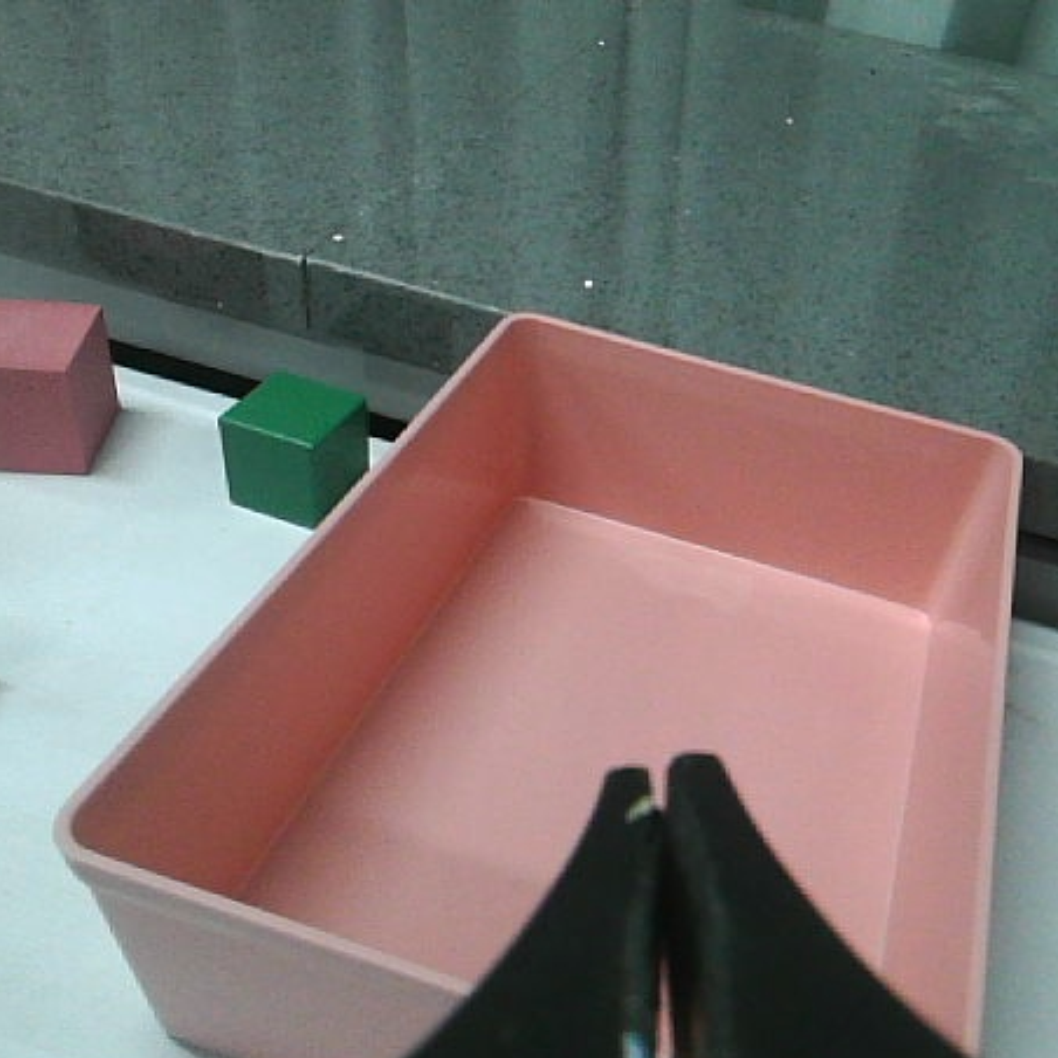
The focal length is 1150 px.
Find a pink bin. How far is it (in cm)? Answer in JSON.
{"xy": [979, 703], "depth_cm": 39.9}
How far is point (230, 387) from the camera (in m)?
0.626
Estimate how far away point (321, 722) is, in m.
0.423
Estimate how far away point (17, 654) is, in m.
0.471
